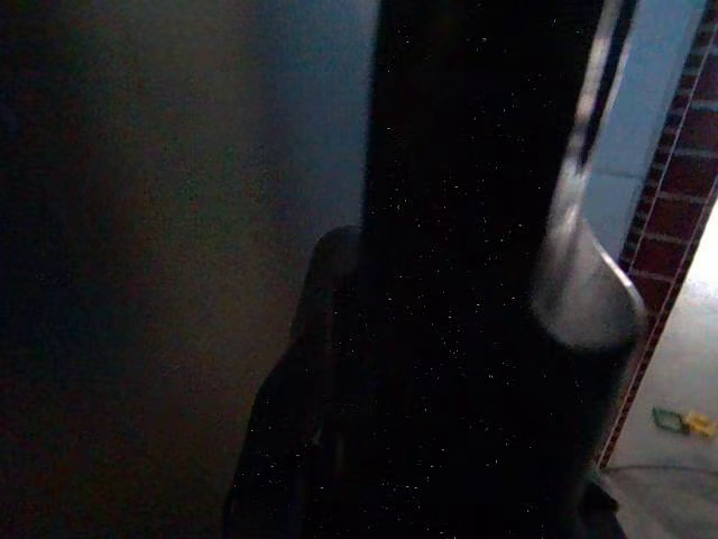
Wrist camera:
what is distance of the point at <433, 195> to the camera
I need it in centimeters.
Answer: Its depth is about 5.5 cm.
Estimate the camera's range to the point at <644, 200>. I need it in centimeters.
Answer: It's 49.7 cm away.
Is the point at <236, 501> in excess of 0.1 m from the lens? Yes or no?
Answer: No.
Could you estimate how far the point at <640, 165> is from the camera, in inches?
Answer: The point at <640, 165> sits about 19.2 in away.
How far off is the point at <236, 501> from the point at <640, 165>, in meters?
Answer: About 0.545 m apart.
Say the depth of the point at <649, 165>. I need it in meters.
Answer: That's 0.482 m.
